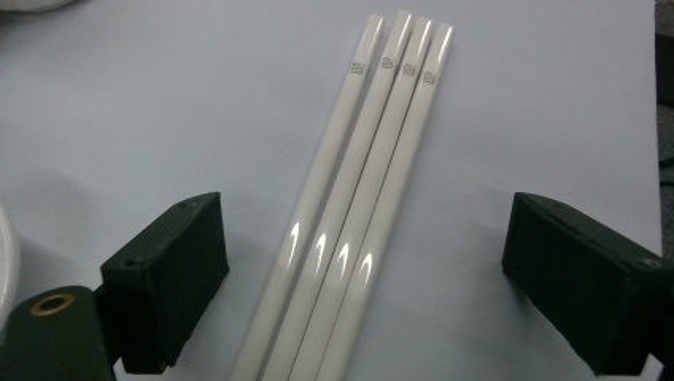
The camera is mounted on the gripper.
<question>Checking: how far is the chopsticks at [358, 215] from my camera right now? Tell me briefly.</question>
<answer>It's 4.0 inches away.</answer>
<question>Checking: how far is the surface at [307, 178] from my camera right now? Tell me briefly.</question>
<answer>It's 4.3 inches away.</answer>
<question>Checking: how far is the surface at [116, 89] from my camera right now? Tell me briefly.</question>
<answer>It's 5.2 inches away.</answer>
